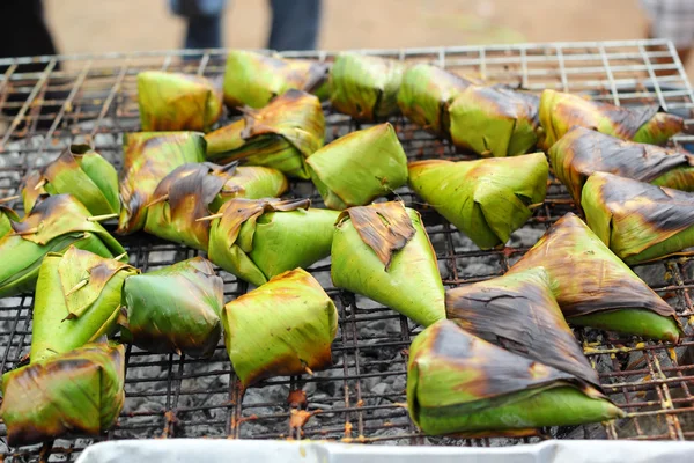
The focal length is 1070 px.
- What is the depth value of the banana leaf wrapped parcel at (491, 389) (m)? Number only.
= 0.626
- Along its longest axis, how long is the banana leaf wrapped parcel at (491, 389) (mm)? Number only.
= 130
